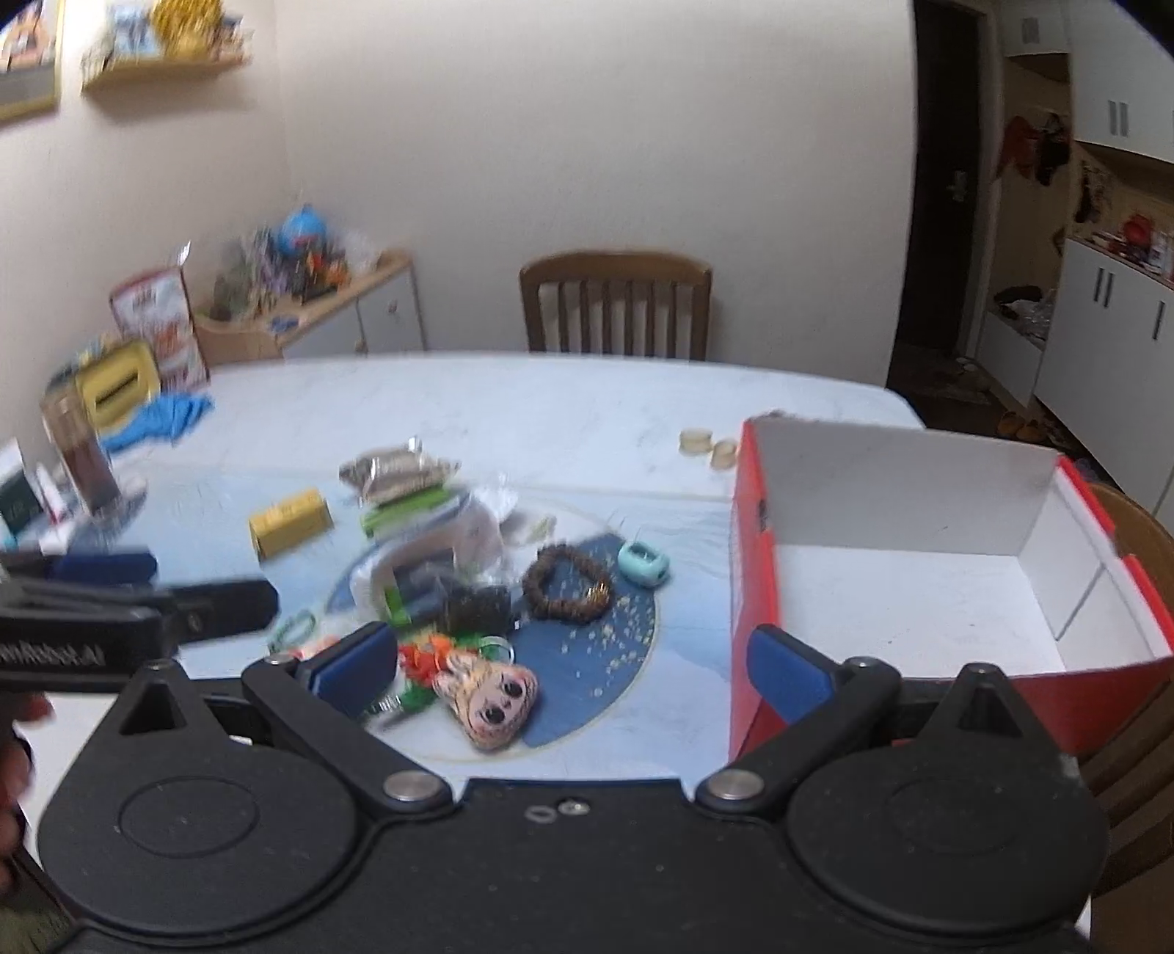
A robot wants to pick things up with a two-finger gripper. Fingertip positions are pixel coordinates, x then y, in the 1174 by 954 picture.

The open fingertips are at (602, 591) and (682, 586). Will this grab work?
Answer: No

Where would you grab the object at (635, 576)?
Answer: [[604, 569], [681, 571]]

